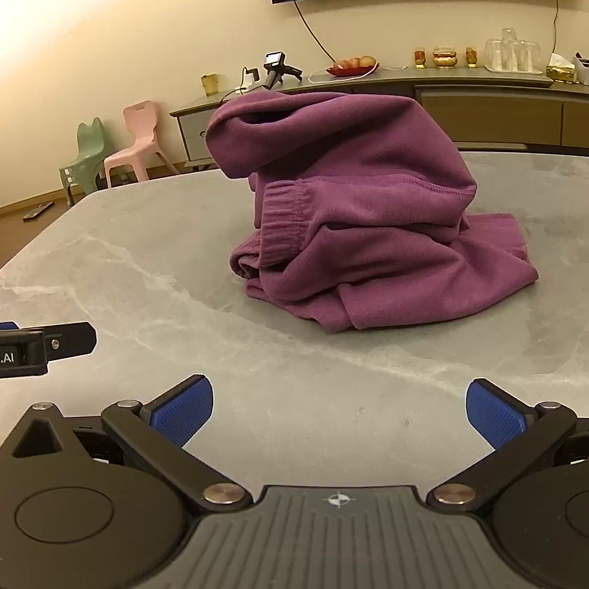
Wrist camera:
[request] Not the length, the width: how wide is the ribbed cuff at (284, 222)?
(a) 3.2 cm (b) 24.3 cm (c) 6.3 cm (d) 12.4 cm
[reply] (a) 3.2 cm
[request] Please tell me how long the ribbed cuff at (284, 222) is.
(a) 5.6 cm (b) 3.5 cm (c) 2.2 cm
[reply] (a) 5.6 cm
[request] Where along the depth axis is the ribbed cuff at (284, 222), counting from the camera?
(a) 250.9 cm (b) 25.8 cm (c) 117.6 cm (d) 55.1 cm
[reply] (b) 25.8 cm
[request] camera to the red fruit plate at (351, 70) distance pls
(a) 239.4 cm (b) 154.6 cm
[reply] (b) 154.6 cm
